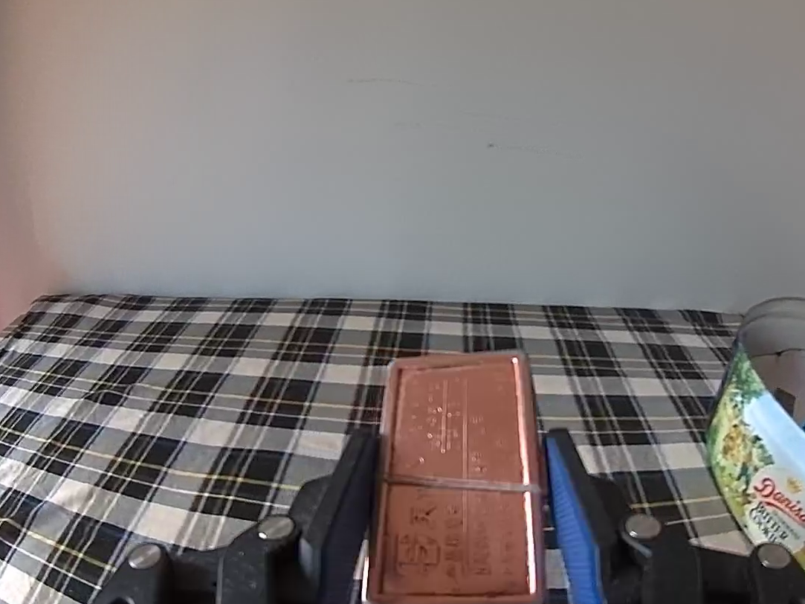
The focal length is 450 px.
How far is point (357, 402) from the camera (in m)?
0.268
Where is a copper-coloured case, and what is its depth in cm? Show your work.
Location: (457, 521)
Edges: (377, 484), (542, 484)
Apparent span = 542 - 377 = 165 px
Real span: about 3.9 cm
Distance = focal length * real span / apparent span = 450 * 3.9 / 165 = 10.6 cm
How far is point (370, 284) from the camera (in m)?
0.390
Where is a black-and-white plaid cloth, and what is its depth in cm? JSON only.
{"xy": [106, 423], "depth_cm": 22.0}
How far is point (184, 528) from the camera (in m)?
0.169
